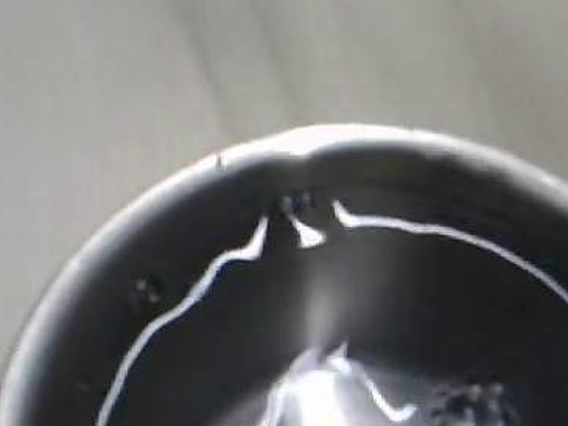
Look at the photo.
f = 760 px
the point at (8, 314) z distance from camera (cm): 17.9
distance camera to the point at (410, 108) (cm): 22.1
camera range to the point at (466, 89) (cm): 22.6
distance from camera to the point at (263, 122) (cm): 21.8
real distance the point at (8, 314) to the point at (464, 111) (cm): 13.2
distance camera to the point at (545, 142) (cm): 21.1
